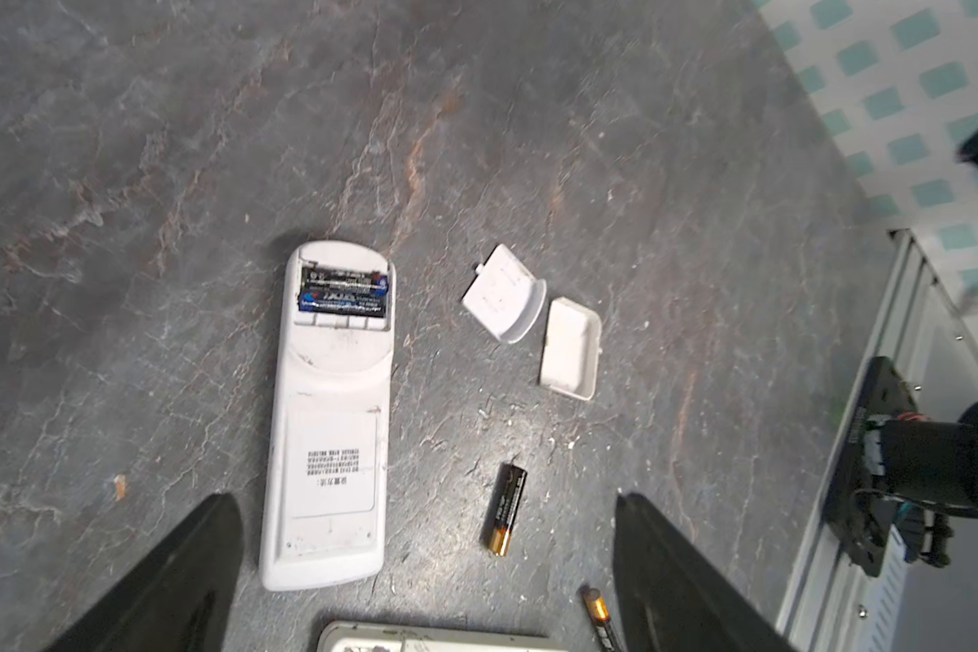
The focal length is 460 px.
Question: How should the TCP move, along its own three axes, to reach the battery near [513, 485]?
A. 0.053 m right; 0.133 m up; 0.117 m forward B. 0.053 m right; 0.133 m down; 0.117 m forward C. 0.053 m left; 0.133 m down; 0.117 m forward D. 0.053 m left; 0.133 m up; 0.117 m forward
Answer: B. 0.053 m right; 0.133 m down; 0.117 m forward

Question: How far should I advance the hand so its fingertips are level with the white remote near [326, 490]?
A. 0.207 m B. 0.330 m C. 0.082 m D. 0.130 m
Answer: C. 0.082 m

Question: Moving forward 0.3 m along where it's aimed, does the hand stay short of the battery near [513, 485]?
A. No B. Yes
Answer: A. No

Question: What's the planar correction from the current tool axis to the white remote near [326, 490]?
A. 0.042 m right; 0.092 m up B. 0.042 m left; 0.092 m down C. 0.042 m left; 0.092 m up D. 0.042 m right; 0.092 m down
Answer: B. 0.042 m left; 0.092 m down

